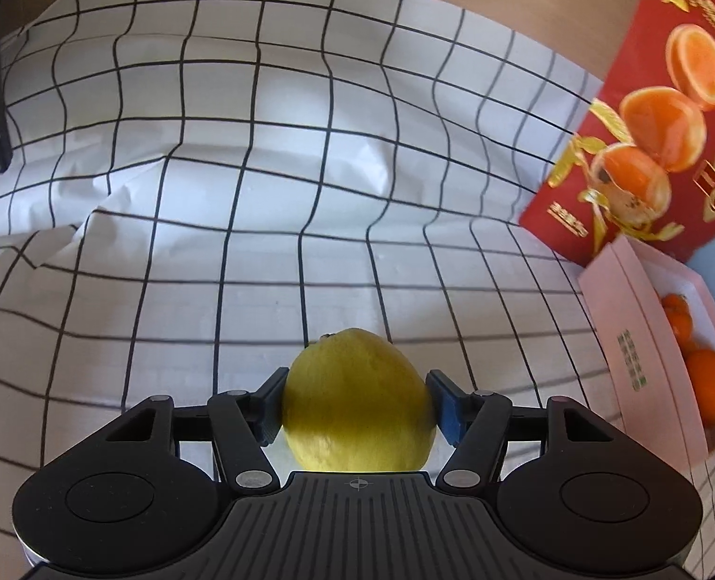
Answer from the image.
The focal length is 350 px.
Answer this for the image: the surface at column 149, row 223 closer to the camera than the small yellow fruit near column 357, row 405? True or false?
False
Guess how far the surface at column 436, row 267 is from the lens.
24.2 centimeters
Tell me the distance from the camera to the surface at column 158, row 366.
15.3 centimeters
I want to know how far the surface at column 89, row 166 is from the camera.
16.7 centimeters
The surface at column 98, row 163 — depth?
16.9 centimeters
